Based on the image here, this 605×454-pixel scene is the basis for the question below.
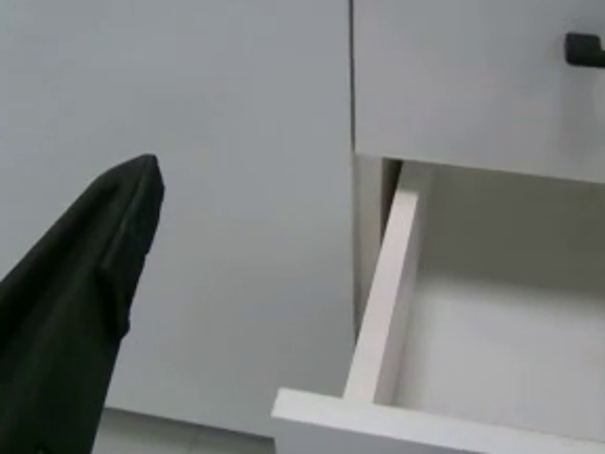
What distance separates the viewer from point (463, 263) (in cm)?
64.6

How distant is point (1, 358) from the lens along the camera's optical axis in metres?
0.089

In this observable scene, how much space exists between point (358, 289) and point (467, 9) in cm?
27.0

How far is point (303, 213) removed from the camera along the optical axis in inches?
21.75

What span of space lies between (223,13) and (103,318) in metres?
0.379

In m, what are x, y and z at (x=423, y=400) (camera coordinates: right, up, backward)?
(0.097, -0.139, -0.549)

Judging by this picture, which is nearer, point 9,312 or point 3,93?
point 9,312

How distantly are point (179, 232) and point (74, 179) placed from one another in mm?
95

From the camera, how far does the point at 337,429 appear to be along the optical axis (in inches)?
13.78

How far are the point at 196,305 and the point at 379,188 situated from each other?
0.232 metres

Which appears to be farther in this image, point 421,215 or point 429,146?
point 421,215

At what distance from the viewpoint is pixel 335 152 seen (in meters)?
0.506

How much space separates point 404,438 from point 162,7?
31.4 centimetres

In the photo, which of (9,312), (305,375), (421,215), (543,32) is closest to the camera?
(9,312)

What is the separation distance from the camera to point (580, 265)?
63.6 cm

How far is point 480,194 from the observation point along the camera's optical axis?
2.300ft

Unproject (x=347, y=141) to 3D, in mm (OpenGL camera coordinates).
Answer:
(33, 62, -497)

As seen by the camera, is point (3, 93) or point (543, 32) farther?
point (3, 93)

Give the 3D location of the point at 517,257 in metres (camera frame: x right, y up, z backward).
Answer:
(0.207, -0.029, -0.648)

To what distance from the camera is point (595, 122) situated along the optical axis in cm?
43.7

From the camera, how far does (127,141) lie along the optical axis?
0.551 m

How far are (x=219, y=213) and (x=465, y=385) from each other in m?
0.247

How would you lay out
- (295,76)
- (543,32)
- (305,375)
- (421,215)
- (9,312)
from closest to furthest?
1. (9,312)
2. (543,32)
3. (295,76)
4. (421,215)
5. (305,375)
